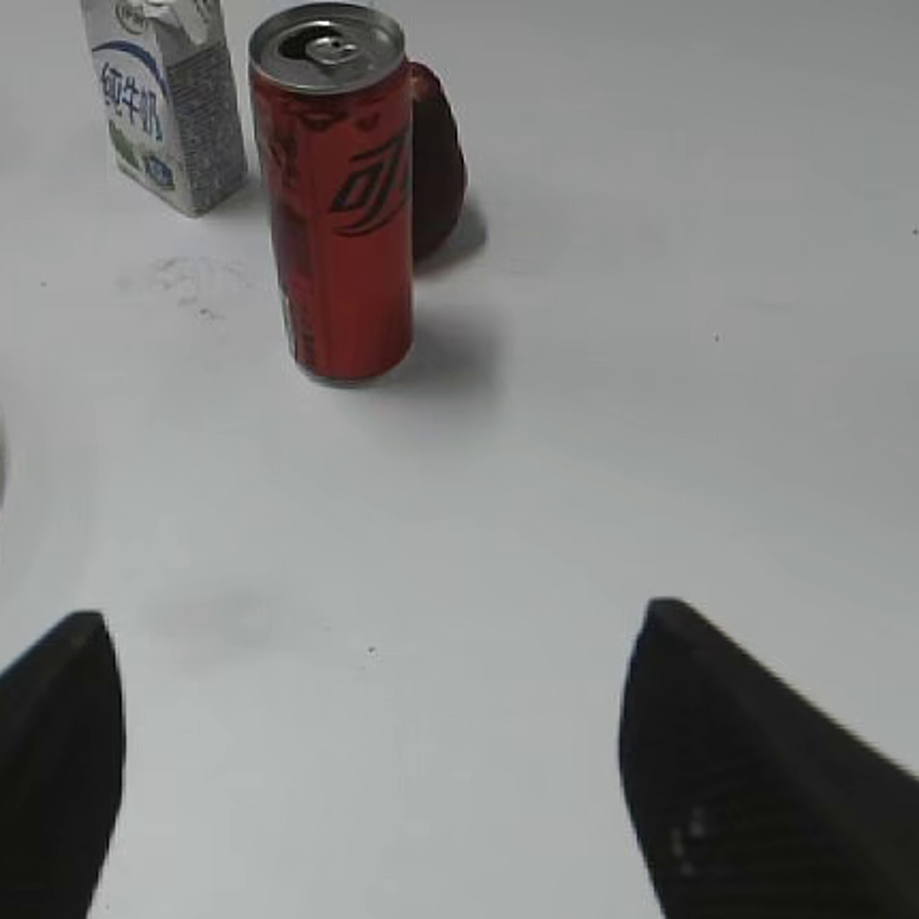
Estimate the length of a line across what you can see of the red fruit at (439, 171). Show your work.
Physical size ≈ 7.2 cm
Endpoints: (438, 77), (440, 246)
Size in pixels = √((440 − 438)² + (246 − 77)²) = 169 px
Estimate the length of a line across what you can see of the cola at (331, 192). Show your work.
Physical size ≈ 5.2 cm
Endpoints: (268, 192), (411, 192)
Size in pixels = 411 − 268 = 143 px
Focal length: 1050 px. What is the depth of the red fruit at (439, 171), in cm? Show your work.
Distance = focal length × physical size / size in pixels = 1050 × 7.2 / 169 = 44.7 cm
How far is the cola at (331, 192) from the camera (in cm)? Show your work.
Distance = focal length × physical size / size in pixels = 1050 × 5.2 / 143 = 38.2 cm
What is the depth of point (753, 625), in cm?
36.6
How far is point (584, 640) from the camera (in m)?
0.365
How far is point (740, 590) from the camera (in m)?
0.375
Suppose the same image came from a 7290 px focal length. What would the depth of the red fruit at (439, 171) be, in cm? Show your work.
Distance = focal length × physical size / size in pixels = 7290 × 7.2 / 169 = 310.6 cm
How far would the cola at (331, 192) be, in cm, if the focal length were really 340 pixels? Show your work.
Distance = focal length × physical size / size in pixels = 340 × 5.2 / 143 = 12.4 cm
